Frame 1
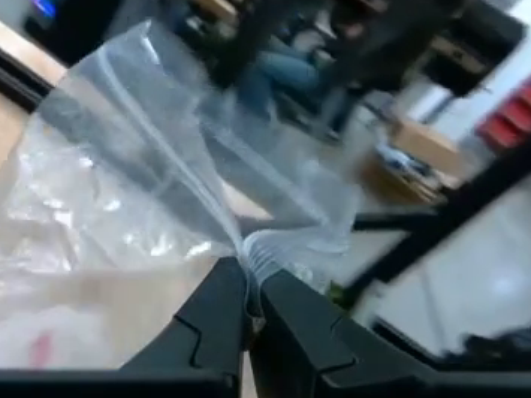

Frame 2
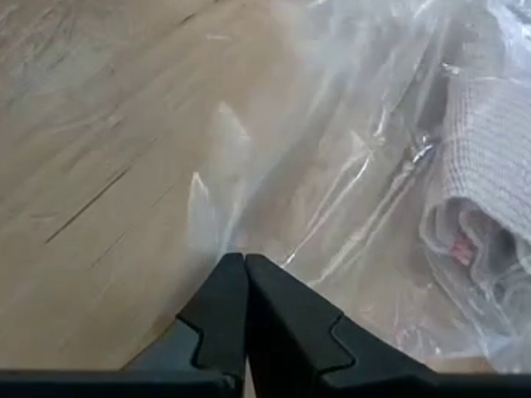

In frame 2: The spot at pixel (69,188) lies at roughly 12 cm from the camera.
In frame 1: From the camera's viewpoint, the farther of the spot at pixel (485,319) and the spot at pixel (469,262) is the spot at pixel (469,262).
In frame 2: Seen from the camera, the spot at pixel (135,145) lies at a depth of 13 cm.
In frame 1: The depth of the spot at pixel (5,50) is 73 cm.
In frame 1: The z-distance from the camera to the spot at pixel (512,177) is 64 cm.
